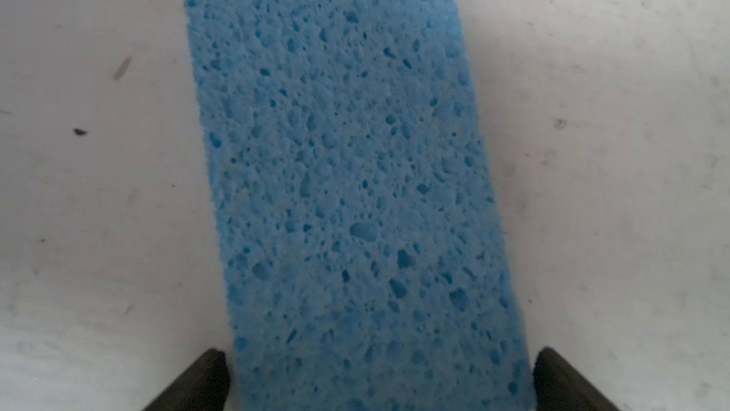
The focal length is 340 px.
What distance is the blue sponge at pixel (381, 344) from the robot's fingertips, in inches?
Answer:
About 0.4 in from the blue sponge at pixel (381, 344).
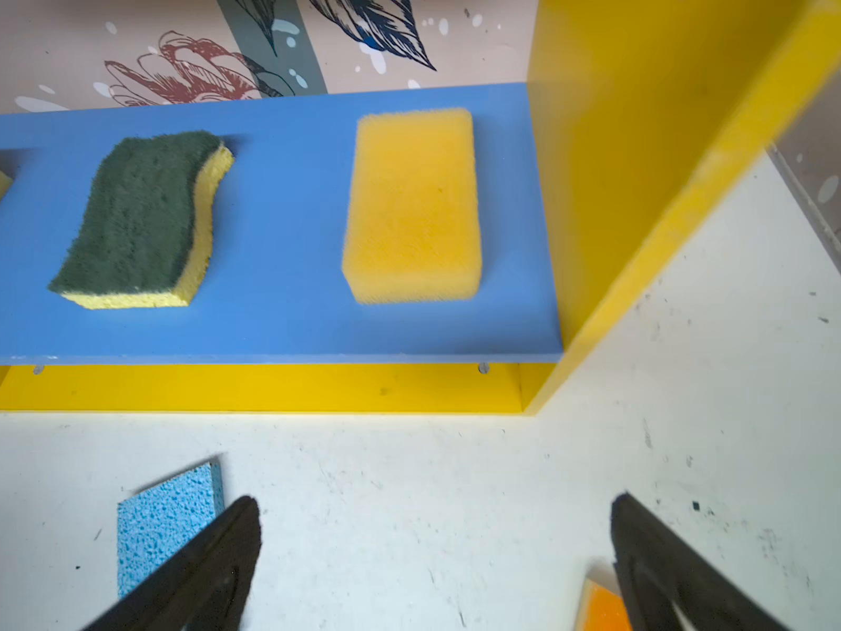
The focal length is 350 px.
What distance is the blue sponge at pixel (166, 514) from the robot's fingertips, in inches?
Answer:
About 11.7 in from the blue sponge at pixel (166, 514).
